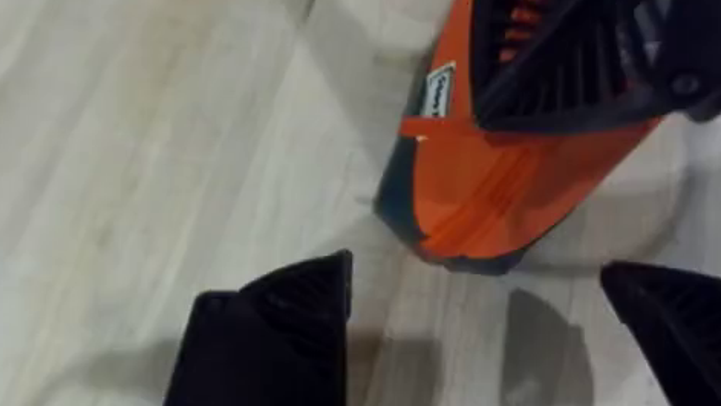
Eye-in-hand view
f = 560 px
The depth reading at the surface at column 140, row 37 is 0.314 m.
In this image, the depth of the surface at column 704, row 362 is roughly 0.158 m.
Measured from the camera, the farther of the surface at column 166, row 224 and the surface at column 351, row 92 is the surface at column 351, row 92.
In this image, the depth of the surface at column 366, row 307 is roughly 0.274 m.
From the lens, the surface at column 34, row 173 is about 0.278 m away.
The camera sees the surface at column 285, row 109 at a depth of 0.309 m.
